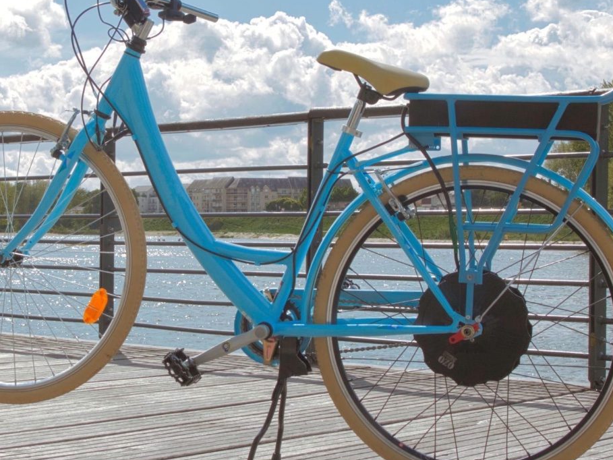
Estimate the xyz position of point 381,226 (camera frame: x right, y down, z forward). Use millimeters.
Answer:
(148, -8, 1925)

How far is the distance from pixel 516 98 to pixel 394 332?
0.51 metres

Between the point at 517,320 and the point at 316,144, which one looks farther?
the point at 316,144

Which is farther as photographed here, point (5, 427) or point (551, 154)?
point (551, 154)

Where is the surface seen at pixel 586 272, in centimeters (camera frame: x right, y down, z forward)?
(93, 14, 326)

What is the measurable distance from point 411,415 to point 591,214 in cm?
105

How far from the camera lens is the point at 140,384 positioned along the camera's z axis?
10.5 ft

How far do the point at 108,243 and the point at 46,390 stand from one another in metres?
1.67

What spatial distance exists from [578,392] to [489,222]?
1306mm

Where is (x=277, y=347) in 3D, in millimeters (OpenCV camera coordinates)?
(-60, 241, 1985)

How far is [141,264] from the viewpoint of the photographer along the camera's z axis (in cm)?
208

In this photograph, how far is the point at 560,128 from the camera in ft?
6.03

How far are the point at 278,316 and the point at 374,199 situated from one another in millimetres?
326

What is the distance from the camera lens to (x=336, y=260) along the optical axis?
1.91 metres

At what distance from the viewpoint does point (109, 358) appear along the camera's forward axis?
6.97ft

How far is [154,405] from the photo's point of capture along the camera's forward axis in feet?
9.33

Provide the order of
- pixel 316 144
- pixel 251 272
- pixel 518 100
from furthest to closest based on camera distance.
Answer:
pixel 316 144 > pixel 251 272 > pixel 518 100

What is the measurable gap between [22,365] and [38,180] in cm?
152

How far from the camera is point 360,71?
1.87 meters

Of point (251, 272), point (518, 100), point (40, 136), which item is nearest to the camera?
point (518, 100)

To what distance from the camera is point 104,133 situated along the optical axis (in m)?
2.19

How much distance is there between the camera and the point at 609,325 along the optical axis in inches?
122

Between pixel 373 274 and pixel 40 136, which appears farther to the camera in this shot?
pixel 373 274
